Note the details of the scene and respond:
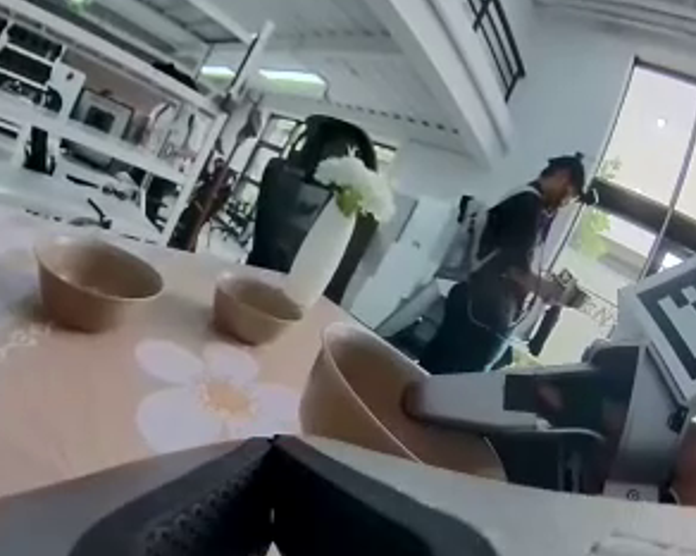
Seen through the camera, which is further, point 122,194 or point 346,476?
point 122,194

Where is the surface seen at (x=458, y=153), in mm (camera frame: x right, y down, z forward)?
(1370, -1470, 4250)

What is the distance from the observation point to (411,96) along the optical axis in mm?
3822

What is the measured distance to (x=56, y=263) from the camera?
0.250 m

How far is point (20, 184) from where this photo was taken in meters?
1.271

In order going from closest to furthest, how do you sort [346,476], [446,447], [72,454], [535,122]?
[346,476], [72,454], [446,447], [535,122]

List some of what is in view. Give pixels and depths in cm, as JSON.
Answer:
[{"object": "held bowl", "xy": [370, 390], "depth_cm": 22.0}]

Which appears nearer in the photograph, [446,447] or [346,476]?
[346,476]

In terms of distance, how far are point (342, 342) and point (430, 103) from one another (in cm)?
419.4

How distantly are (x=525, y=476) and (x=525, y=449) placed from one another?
15mm

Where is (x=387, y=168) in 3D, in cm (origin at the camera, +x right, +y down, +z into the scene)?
(54.2, -142.8, 466.5)

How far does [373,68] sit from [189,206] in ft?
8.167

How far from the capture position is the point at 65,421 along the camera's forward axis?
0.164 meters

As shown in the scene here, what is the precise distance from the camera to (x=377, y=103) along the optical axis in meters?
4.484

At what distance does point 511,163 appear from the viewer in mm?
3950

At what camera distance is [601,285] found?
11.609 ft

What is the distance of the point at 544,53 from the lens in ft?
12.711

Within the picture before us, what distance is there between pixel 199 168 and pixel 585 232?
3.864 m
